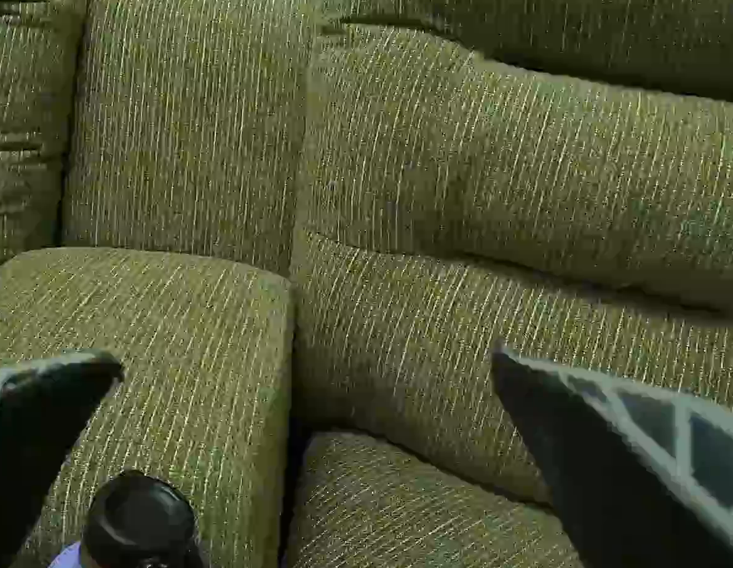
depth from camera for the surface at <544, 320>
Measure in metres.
~0.582 m.
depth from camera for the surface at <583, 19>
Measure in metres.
~0.529 m.
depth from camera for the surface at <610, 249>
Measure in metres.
~0.546 m.
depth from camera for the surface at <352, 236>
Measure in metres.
~0.620 m.
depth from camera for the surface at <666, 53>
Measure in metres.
~0.526 m.
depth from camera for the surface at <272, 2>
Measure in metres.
~0.691 m.
